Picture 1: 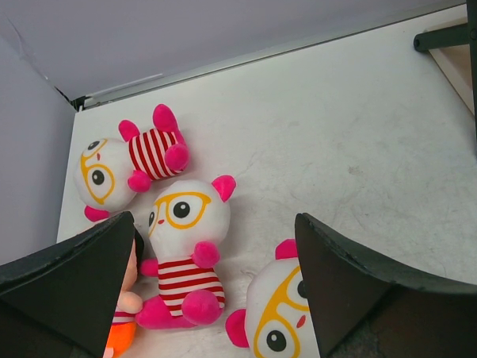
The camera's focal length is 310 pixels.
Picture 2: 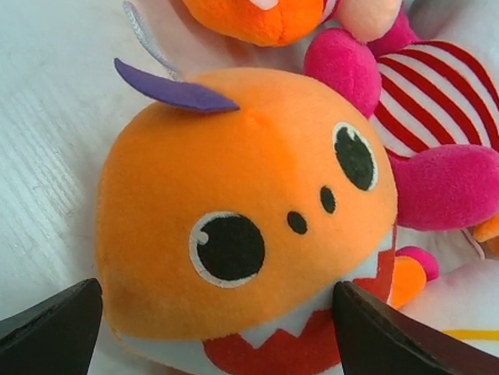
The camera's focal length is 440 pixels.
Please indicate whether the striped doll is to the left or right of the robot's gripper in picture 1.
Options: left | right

left

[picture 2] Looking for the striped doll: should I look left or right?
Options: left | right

right

